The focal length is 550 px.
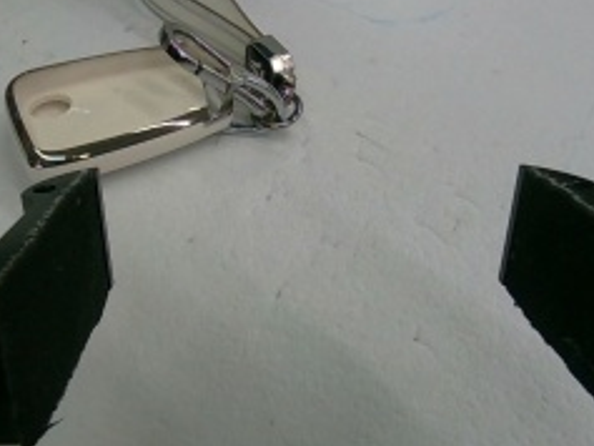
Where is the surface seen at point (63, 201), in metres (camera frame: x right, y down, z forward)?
(-0.038, -0.003, 0.086)

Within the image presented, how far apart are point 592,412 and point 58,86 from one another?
0.169 m

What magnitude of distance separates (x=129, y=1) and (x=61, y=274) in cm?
16.7

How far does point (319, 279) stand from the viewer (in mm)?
149

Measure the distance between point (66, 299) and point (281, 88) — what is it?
11.2cm

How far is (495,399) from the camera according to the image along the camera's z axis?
0.445 ft

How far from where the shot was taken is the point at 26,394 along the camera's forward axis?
0.233ft

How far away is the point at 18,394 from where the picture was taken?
0.227ft

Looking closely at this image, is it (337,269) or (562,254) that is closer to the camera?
(562,254)

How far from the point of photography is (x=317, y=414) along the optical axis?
12.6cm

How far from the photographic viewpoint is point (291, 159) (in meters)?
0.175

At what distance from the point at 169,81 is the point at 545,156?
0.130 meters

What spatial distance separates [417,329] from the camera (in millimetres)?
144

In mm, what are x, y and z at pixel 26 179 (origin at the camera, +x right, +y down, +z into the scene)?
(-79, -13, 154)

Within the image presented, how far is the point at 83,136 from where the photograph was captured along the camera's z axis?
14.9cm

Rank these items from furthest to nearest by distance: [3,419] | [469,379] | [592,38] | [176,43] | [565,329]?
[592,38] > [176,43] > [469,379] > [565,329] > [3,419]

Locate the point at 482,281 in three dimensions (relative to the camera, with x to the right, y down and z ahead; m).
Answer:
(0.052, 0.017, 0.157)

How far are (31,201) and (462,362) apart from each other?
0.355 feet

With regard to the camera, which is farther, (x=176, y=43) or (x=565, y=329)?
(x=176, y=43)

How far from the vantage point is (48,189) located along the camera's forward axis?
3.60 inches

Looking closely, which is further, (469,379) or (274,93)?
(274,93)

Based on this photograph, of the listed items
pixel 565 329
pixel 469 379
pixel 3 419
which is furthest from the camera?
pixel 469 379

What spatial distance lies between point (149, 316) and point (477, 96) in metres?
0.148
